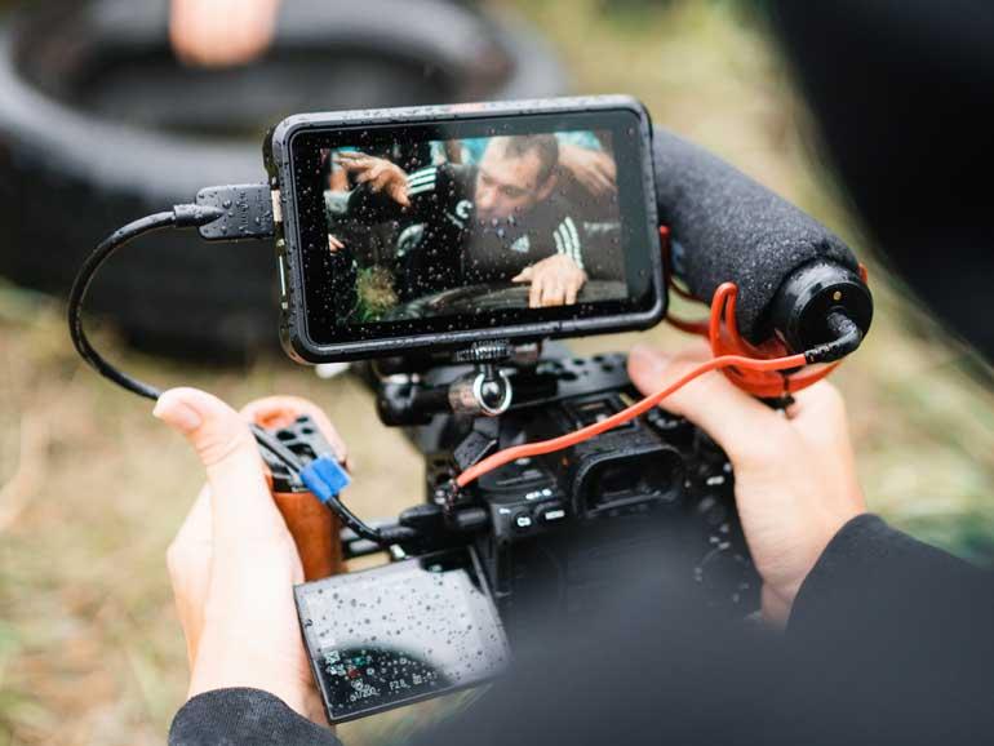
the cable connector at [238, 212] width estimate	2.1 cm
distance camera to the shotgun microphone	62.8 cm
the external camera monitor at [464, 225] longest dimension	14.6 cm
